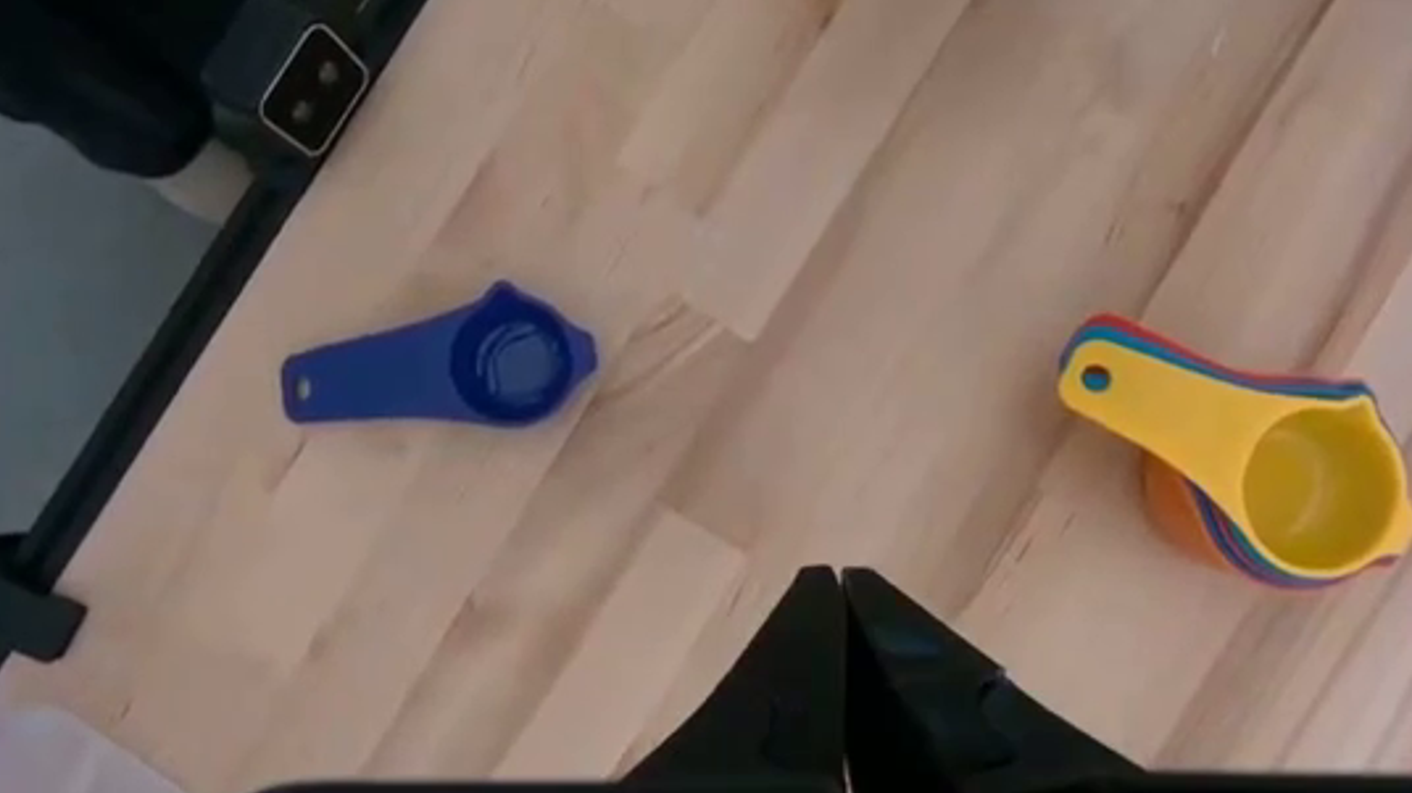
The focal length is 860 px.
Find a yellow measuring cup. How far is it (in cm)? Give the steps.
Location: (1281, 449)
Edge pixels: (1210, 549), (1258, 374)
Size in pixels = sqrt((1258 - 1210)^2 + (549 - 374)^2) = 181 px
Physical size: about 6.8 cm
Depth = focal length * physical size / size in pixels = 860 * 6.8 / 181 = 32.3 cm
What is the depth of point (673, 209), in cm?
36.6
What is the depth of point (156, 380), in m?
0.356
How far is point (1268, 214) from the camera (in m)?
0.380
